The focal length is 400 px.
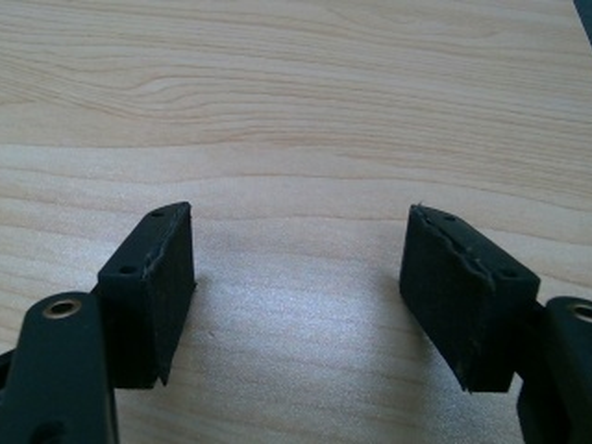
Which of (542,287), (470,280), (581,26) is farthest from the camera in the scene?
(581,26)

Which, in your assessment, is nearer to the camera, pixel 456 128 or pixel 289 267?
pixel 289 267

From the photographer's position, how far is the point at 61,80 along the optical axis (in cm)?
15.0

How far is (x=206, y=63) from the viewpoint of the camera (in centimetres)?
16.2

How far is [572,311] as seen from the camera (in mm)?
64

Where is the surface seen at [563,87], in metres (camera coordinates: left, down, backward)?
(-0.106, -0.054, -0.168)

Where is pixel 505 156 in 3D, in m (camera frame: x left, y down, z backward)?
(-0.071, -0.022, -0.143)

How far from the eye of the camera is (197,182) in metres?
0.125

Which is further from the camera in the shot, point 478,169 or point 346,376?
point 478,169

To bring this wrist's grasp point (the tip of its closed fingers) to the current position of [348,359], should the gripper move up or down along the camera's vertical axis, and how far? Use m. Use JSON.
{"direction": "down", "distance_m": 0.027}

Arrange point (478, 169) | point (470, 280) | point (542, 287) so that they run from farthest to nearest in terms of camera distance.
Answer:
point (478, 169), point (542, 287), point (470, 280)

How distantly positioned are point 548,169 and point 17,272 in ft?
0.547

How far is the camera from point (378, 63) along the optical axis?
0.169 meters

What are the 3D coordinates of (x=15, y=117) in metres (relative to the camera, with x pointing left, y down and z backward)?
(0.101, -0.038, -0.136)

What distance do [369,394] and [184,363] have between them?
4.4 centimetres

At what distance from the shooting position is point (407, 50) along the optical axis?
0.176 metres

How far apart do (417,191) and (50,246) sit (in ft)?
0.363

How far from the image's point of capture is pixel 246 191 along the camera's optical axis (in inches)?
4.92

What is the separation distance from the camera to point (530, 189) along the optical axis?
13.4 cm

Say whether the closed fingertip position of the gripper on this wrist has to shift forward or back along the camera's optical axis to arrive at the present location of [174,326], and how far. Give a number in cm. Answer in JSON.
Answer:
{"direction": "back", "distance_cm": 3.6}

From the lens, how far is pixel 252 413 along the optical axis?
0.089 m

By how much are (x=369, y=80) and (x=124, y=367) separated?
13.8cm

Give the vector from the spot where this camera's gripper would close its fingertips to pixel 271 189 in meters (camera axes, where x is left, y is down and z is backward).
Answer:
(0.008, -0.017, -0.013)

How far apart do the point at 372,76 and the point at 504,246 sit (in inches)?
3.31

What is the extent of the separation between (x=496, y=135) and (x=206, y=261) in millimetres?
112

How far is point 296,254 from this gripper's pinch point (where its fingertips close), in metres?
0.003

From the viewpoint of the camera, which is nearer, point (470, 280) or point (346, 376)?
point (470, 280)
